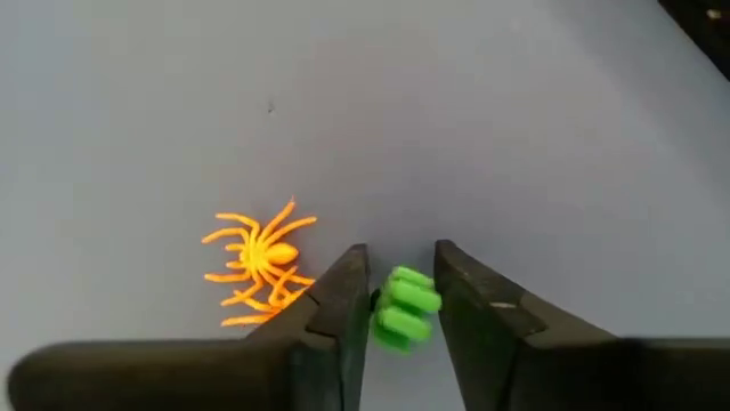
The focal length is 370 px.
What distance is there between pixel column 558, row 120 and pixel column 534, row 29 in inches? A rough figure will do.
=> 1 inch.
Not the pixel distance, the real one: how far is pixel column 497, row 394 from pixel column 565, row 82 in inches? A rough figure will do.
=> 3 inches.
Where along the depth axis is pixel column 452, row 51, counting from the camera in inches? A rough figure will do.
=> 4 inches.
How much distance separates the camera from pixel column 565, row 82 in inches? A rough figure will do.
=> 4 inches.
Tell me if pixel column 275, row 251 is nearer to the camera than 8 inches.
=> Yes.
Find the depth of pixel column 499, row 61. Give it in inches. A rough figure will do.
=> 4 inches.
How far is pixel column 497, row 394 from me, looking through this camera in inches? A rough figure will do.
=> 3 inches.
